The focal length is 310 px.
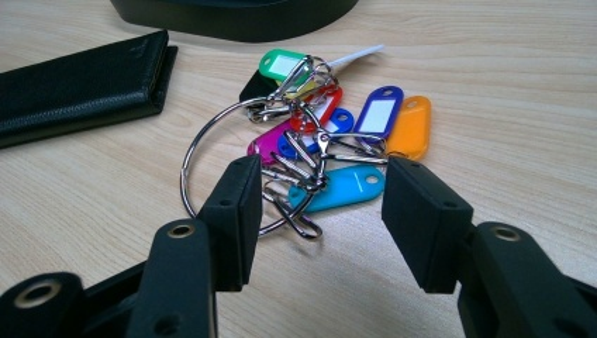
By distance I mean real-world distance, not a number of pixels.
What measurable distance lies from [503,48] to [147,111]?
24.4 centimetres

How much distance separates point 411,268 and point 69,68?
296 mm

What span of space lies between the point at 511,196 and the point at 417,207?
8.7 centimetres

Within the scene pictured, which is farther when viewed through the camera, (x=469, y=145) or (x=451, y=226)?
(x=469, y=145)

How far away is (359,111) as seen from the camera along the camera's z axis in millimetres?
186

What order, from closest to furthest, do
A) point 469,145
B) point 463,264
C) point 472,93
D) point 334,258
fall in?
point 463,264 → point 334,258 → point 469,145 → point 472,93

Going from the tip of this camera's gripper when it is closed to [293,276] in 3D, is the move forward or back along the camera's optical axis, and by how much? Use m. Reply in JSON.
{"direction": "forward", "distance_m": 0.022}

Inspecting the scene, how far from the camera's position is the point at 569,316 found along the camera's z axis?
1.85 inches

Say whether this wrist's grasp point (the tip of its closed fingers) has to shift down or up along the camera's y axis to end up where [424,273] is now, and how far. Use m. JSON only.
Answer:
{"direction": "down", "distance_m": 0.020}

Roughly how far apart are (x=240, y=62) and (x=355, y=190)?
0.498 ft

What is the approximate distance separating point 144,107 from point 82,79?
0.224 feet

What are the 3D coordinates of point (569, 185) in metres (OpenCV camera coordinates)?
(0.122, 0.007, 0.136)

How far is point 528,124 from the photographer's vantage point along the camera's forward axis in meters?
0.16

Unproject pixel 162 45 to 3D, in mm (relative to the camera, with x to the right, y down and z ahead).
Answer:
(-110, -100, 248)

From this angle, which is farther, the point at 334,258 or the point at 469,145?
the point at 469,145

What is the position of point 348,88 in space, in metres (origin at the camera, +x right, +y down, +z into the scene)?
(0.033, -0.053, 0.201)

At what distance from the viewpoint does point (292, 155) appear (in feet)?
0.54

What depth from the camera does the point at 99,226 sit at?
0.17 meters

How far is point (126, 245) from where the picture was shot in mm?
159

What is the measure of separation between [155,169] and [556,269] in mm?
190

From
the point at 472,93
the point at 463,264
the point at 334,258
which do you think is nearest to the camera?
the point at 463,264

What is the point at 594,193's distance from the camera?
13.2cm

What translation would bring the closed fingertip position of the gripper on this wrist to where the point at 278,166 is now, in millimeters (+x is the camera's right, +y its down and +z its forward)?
(-20, -8, 55)

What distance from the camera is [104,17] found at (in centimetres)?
34.5

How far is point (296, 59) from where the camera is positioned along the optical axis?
20.6 cm

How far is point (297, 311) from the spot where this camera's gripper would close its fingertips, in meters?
0.06

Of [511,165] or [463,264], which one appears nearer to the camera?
[463,264]
